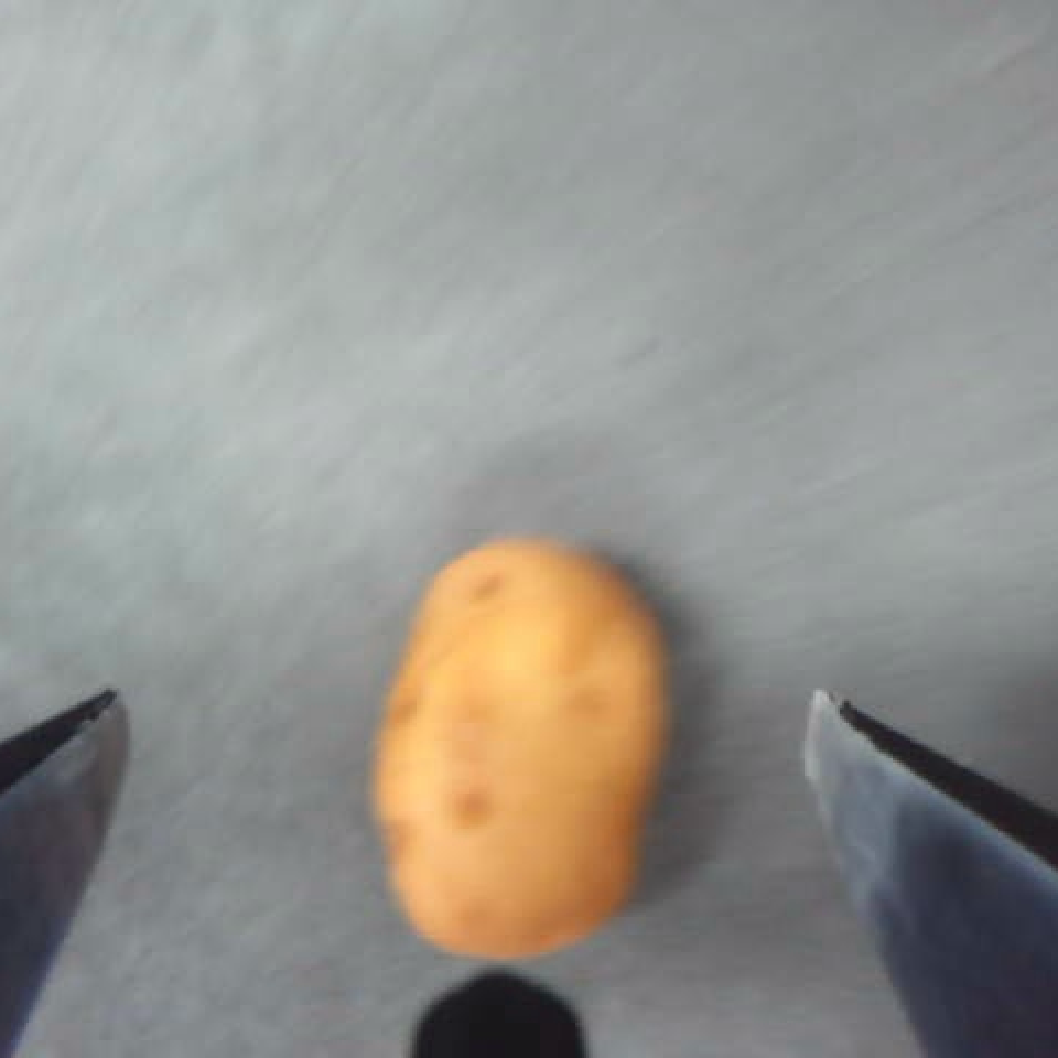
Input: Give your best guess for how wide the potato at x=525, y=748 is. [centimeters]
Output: Just about 6 cm.
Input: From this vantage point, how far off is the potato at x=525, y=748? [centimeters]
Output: 20 cm.
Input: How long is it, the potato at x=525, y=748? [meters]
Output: My estimate is 0.09 m.
